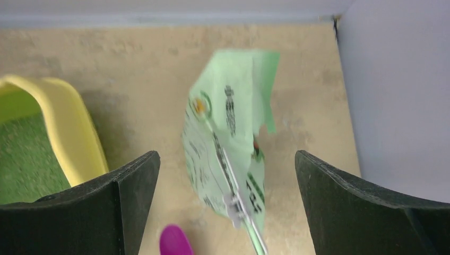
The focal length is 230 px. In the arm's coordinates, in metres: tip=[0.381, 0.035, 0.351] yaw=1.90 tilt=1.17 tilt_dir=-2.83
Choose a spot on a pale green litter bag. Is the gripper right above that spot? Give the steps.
Pale green litter bag: pixel (228, 133)
Where the gripper would land: (222, 176)
Offset right in the picture ≈ 0.007 m
Offset up in the picture ≈ 0.058 m
Picture right, in the arm's axes = (cos(yaw), sin(yaw)) = (cos(1.90), sin(1.90)) = (-0.323, 0.946)
Picture up, in the arm's axes = (-sin(yaw), cos(yaw)) = (-0.946, -0.323)
Move = offset right · picture right + offset up · picture up = 0.007 · (-0.323, 0.946) + 0.058 · (-0.946, -0.323) = (-0.057, -0.012) m
New position = tip + move = (0.381, 0.035) + (-0.057, -0.012) = (0.324, 0.023) m
Distance to move = √((-0.057)² + (-0.012)²) = 0.058 m
Lined up (within 0.02 m)? 0.058 ≥ 0.02, so no
